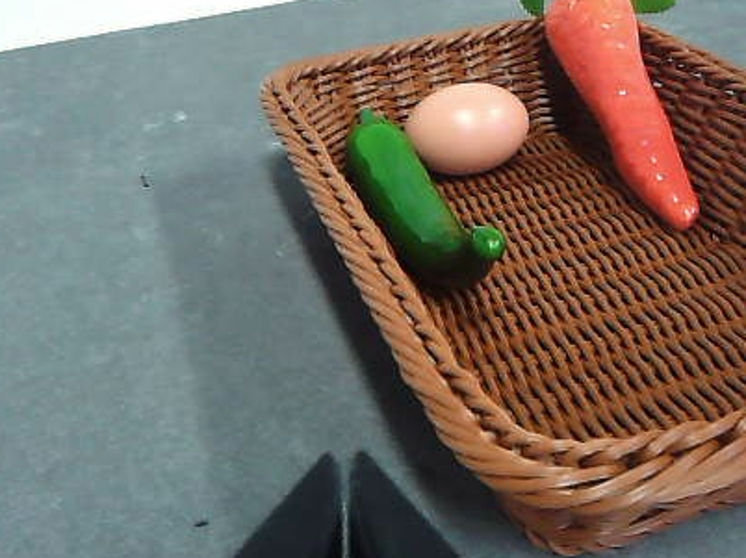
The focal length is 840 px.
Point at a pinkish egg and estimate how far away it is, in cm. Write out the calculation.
Position in the image: (466, 126)
Opposite edges: (445, 88), (494, 167)
Size in the image = √((494 − 445)² + (167 − 88)²) = 93 px
Actual size ≈ 4.4 cm
Depth = focal length × actual size / size in the image = 840 × 4.4 / 93 = 39.7 cm
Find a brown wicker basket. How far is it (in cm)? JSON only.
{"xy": [704, 386], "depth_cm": 28.3}
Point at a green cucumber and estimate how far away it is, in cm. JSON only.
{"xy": [416, 199], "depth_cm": 35.0}
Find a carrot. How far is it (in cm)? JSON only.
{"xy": [624, 88], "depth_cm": 37.9}
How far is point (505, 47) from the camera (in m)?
0.44
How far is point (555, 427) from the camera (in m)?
0.27
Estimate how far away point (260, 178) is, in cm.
46.0
